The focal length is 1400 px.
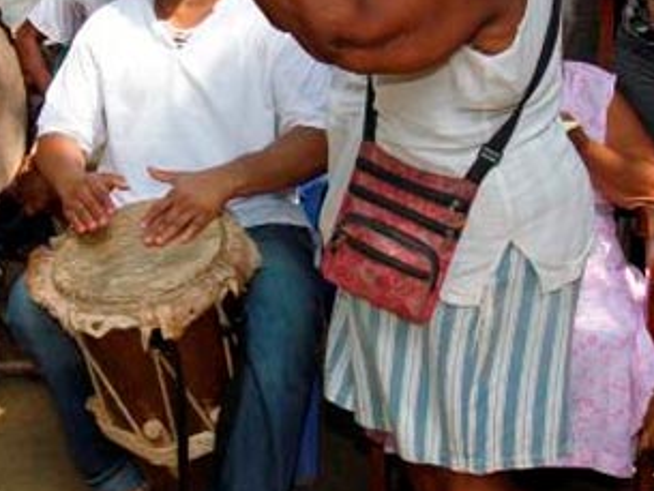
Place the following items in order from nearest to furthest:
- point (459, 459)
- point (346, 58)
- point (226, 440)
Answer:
point (346, 58) → point (459, 459) → point (226, 440)

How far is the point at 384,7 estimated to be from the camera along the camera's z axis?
2553mm

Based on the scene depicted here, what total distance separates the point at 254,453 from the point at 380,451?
0.39 meters

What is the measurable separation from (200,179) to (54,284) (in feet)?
1.48

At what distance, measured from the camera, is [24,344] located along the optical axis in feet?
12.7

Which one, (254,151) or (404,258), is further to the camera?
(254,151)

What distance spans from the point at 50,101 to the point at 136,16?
340mm

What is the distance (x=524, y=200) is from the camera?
2899mm

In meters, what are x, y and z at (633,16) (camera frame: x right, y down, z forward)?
(0.86, -0.65, 3.94)

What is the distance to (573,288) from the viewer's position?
3.02m

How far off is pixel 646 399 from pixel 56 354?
61.1 inches

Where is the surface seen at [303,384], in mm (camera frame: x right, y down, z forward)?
(-61, 352, 3578)

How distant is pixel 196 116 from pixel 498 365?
1.22m

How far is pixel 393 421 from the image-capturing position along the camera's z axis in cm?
312

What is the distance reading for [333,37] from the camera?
2508mm

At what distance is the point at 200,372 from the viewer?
3.51 m

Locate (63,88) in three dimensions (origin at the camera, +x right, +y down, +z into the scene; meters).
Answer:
(-0.74, -0.44, 3.86)

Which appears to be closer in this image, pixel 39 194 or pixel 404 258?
pixel 404 258

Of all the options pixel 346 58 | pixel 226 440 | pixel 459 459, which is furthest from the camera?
pixel 226 440

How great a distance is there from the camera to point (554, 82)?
295 cm

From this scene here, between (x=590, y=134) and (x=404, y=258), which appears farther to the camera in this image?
(x=590, y=134)

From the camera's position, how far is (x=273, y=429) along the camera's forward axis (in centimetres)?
355

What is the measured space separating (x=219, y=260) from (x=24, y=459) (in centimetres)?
136
